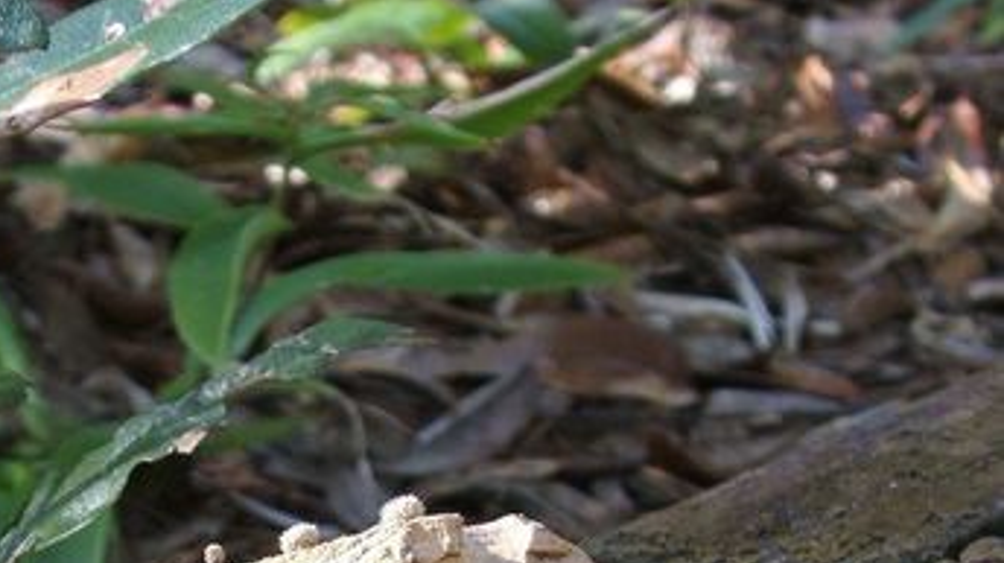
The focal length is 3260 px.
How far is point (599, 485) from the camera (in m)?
0.566
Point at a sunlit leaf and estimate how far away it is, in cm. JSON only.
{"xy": [173, 433], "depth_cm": 41.1}
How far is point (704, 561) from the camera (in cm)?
42.9
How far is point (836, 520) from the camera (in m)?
0.438
